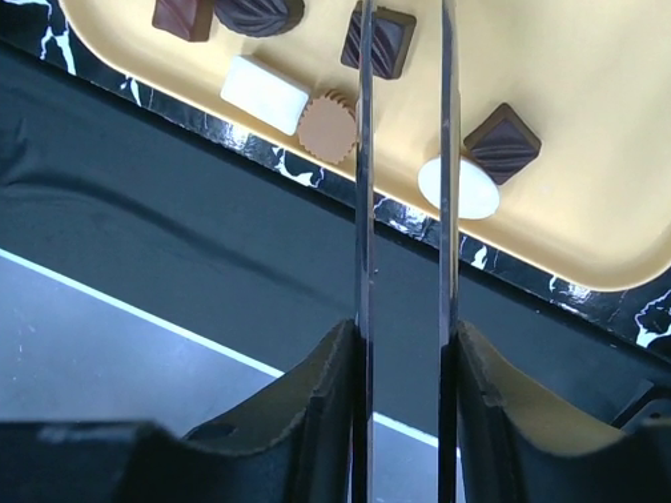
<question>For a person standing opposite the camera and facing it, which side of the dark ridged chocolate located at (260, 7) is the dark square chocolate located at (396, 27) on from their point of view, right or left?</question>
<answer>left</answer>
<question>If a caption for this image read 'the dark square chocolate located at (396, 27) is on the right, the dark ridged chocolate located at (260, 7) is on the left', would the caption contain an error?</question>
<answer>no</answer>
